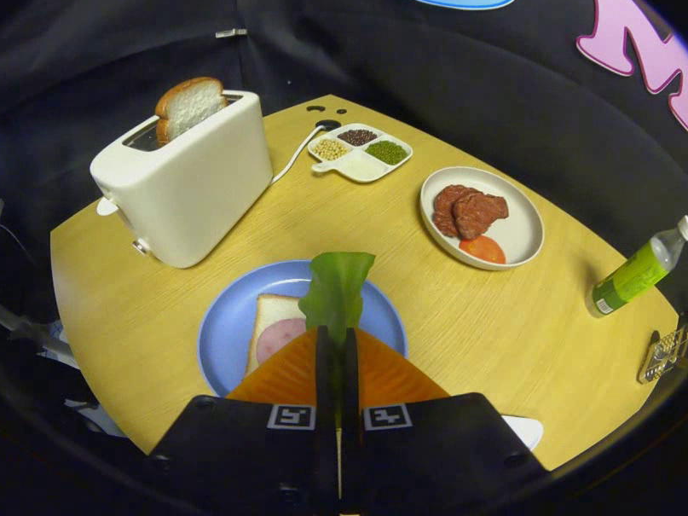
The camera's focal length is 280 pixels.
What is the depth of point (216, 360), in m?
0.213
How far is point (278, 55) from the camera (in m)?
0.736
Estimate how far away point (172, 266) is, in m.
0.287
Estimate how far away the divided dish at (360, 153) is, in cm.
49.8
